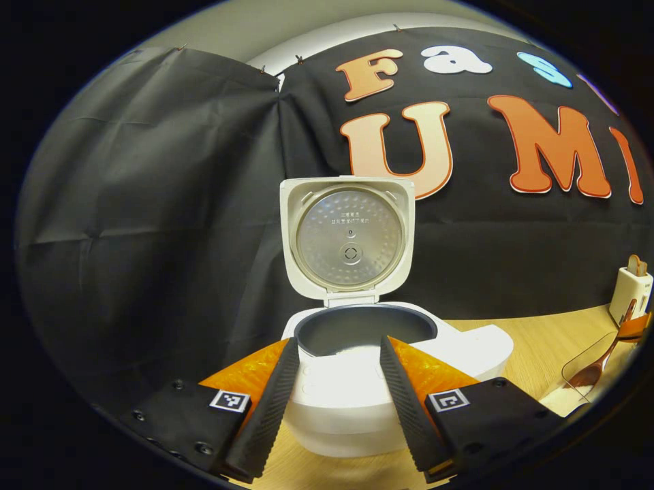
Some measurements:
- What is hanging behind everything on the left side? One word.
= Curtain
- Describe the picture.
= A gripper with black and orange fingers faces an open white rice cooker on a wooden table, with a black cloth and colorful letters behind it.
- Who's farther from the camera here, pixel (236, 265) or the dark inner pot at (365, 327)?
= pixel (236, 265)
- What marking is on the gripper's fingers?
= Each side has a small black-and-white square marker.
- what is distance of pixel (237, 249) to the camera
Use metres. Number only.
= 0.669
- Is pixel (280, 388) or pixel (274, 259) the nearer one?
= pixel (280, 388)
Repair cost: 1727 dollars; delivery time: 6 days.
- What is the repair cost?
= 1727 dollars
- Pixel (293, 128) is further than pixel (454, 389) by how much in metres? Number only.
= 0.768
